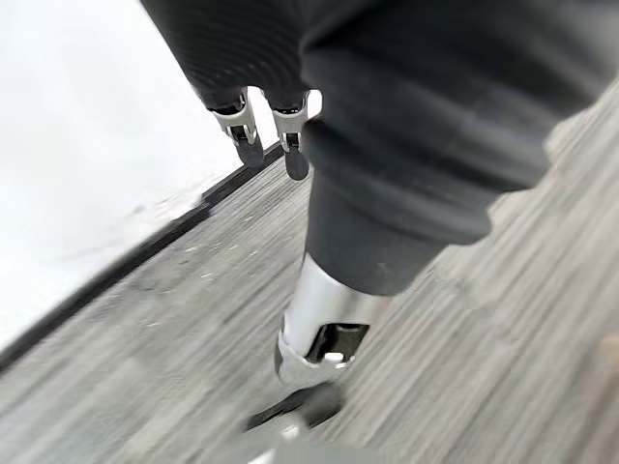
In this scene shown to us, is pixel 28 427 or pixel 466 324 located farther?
pixel 466 324

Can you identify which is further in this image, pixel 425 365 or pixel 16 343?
pixel 425 365

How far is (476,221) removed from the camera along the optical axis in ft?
0.20

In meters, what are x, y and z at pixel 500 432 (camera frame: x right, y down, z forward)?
(0.378, 0.375, 0.618)

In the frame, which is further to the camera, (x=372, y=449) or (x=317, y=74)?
(x=372, y=449)

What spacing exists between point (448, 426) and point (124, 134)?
2.384ft

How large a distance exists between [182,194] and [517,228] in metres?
0.80

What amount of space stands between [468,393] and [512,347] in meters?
0.16

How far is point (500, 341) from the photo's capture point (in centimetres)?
67.6

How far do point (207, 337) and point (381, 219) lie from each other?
0.55 meters

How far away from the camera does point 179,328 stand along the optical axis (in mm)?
533

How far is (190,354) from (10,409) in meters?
0.26

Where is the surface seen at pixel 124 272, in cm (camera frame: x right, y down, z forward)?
(-33.6, 4.1, 53.6)

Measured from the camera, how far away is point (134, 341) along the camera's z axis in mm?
512

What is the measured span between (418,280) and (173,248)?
50.7 centimetres

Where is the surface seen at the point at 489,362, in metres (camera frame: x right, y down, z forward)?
(0.377, 0.245, 0.657)

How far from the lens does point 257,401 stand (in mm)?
530

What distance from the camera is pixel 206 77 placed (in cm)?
7.5

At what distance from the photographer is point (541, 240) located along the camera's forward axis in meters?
0.79

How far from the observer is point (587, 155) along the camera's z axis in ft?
3.04

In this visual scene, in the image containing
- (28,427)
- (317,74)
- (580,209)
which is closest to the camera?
(317,74)

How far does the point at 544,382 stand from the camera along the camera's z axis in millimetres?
673

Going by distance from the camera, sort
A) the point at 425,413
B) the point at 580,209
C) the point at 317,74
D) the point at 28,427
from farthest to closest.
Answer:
the point at 580,209 > the point at 425,413 > the point at 28,427 > the point at 317,74
